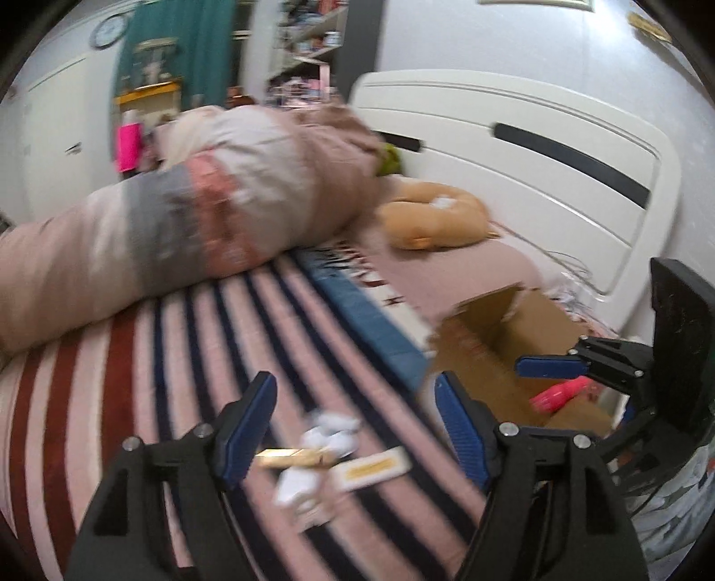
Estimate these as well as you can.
Q: Which is closest to the camera between the spot at pixel (420, 145) and the spot at pixel (135, 248)?
A: the spot at pixel (135, 248)
Q: Point to the white headboard.
A: (536, 148)
Q: Point to a striped blanket.
A: (148, 385)
Q: Camera-to-spot at pixel (272, 116) range?
A: 46.5 centimetres
Q: Point to a tan plush toy, then give the depth in cm.
A: (436, 219), 55.2 centimetres
